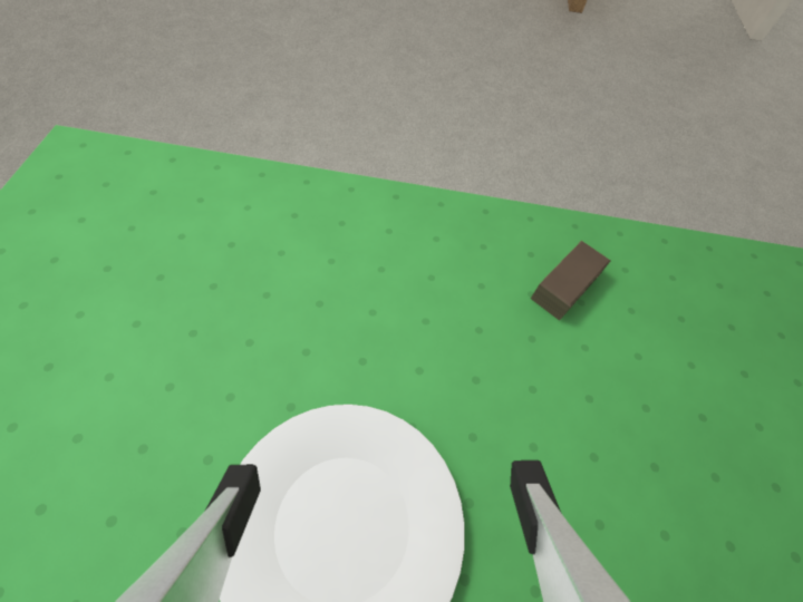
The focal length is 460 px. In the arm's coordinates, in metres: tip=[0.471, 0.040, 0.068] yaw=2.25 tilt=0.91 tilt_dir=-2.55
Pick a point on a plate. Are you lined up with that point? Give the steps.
Plate: pixel (348, 514)
Where the gripper would land if it went straight down: (370, 527)
Gap right in the picture ~ -0.014 m
Gap up in the picture ~ 0.008 m
Picture right, in the arm's axes = (cos(yaw), sin(yaw)) = (cos(2.25), sin(2.25)) = (-0.628, 0.778)
Picture up, in the arm's axes = (-sin(yaw), cos(yaw)) = (-0.778, -0.628)
Move = gap right * picture right + gap up * picture up = -0.014 * (-0.628, 0.778) + 0.008 * (-0.778, -0.628) = (0.003, -0.016) m
Goal = tip + move = (0.471, 0.040) + (0.003, -0.016) = (0.474, 0.024) m
Distance to move = sqrt(0.003**2 + (-0.016)**2) = 0.016 m
Lined up (within 0.02 m)? 0.016 < 0.02, so yes
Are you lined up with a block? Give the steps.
Block: pixel (570, 280)
Where the gripper would land if it went straight down: (370, 527)
Gap right in the picture ~ 0.157 m
Gap up in the picture ~ 0.180 m
Picture right, in the arm's axes = (cos(yaw), sin(yaw)) = (cos(2.25), sin(2.25)) = (-0.628, 0.778)
Picture up, in the arm's axes = (-sin(yaw), cos(yaw)) = (-0.778, -0.628)
Move = gap right * picture right + gap up * picture up = 0.157 * (-0.628, 0.778) + 0.180 * (-0.778, -0.628) = (-0.239, 0.009) m
Goal = tip + move = (0.471, 0.040) + (-0.239, 0.009) = (0.232, 0.049) m
Distance to move = sqrt((-0.239)**2 + 0.009**2) = 0.239 m
Lined up (within 0.02 m)? 0.239 >= 0.02, so no
